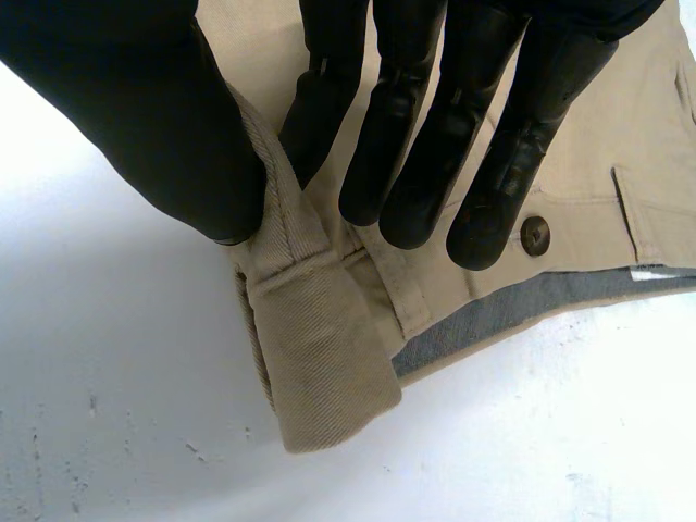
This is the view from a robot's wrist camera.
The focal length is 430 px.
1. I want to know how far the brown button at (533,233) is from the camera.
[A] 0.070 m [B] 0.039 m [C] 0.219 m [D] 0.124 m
[C] 0.219 m
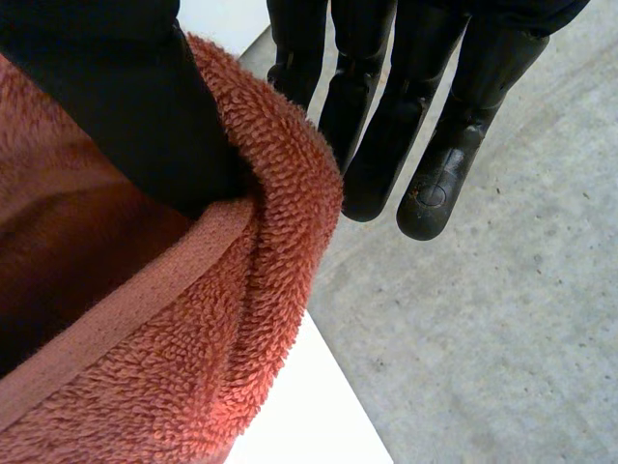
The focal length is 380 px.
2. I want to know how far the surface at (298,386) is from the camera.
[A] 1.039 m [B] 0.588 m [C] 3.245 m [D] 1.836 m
[B] 0.588 m
